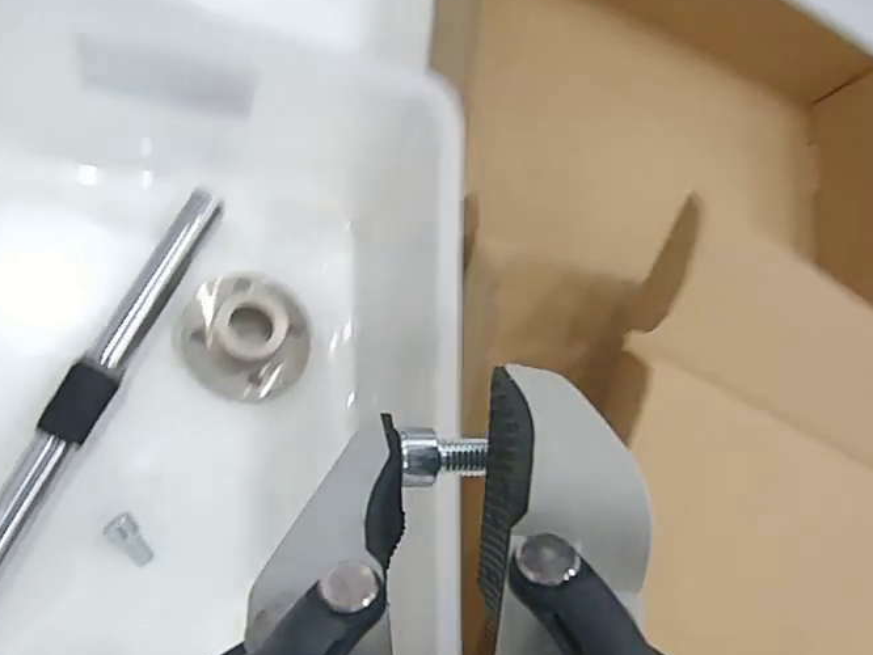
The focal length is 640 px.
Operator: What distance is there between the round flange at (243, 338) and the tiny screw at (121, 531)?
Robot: 0.093 m
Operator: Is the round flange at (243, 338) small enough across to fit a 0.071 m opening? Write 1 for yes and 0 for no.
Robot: 1
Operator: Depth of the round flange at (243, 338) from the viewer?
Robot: 0.276 m
